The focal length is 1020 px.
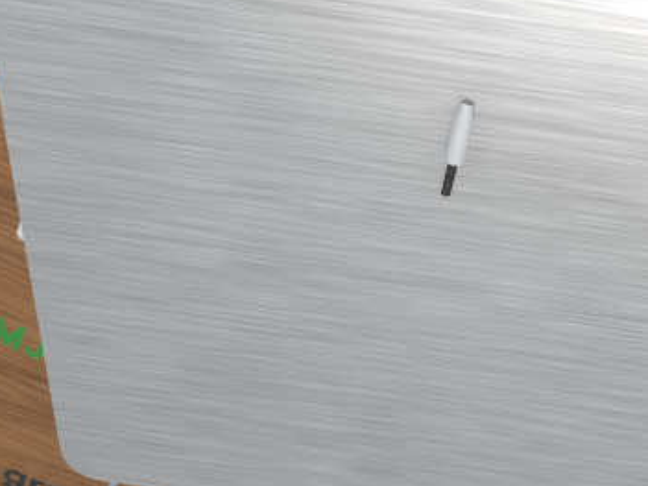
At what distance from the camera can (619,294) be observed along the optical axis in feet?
1.218

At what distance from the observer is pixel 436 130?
0.353 metres

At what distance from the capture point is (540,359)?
39.5 centimetres

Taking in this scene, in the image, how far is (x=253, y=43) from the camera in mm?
352

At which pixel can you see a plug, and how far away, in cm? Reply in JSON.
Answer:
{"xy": [458, 143], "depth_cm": 34.6}

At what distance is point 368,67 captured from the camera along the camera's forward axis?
34.7 centimetres
